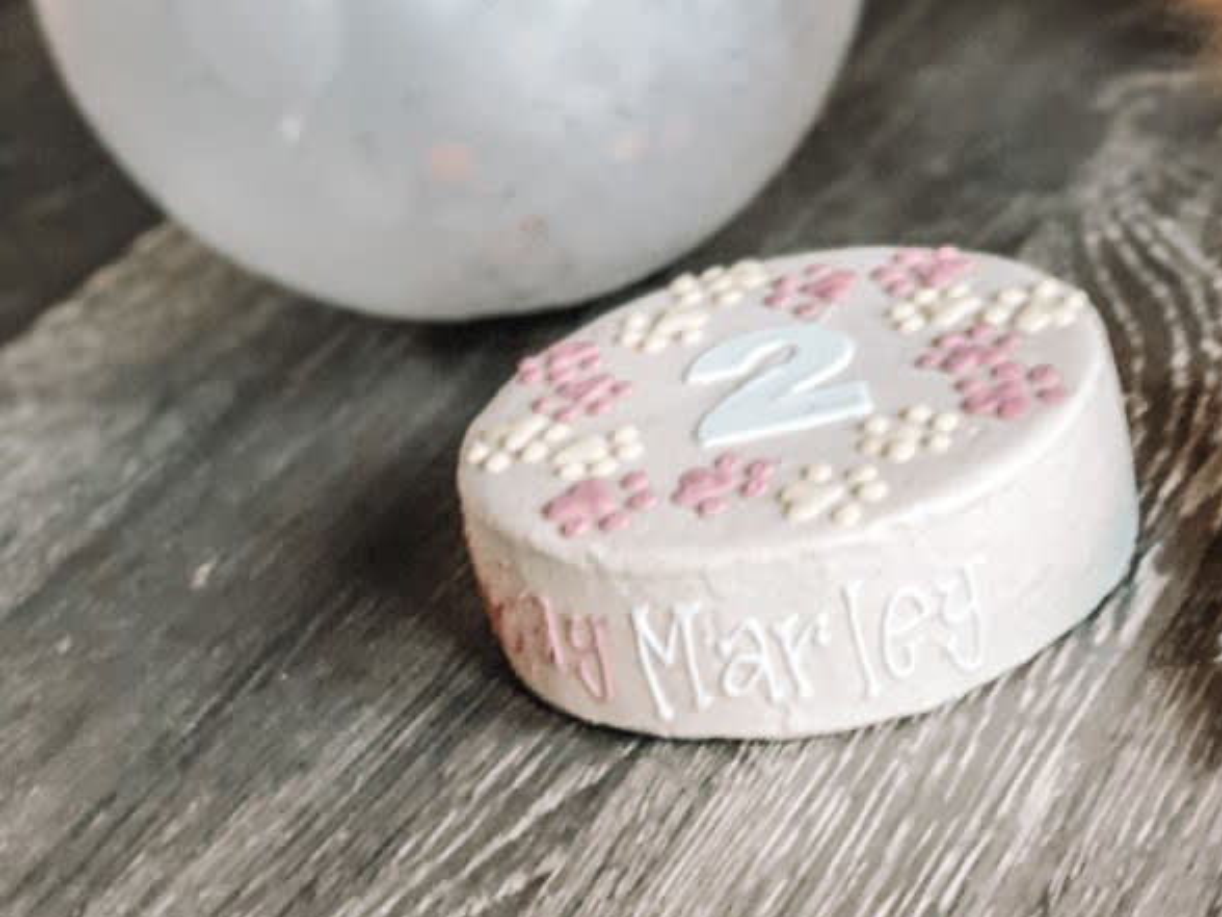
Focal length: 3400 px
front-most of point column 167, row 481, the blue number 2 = The blue number 2
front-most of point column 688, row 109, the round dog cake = The round dog cake
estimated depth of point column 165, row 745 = 69.3 centimetres
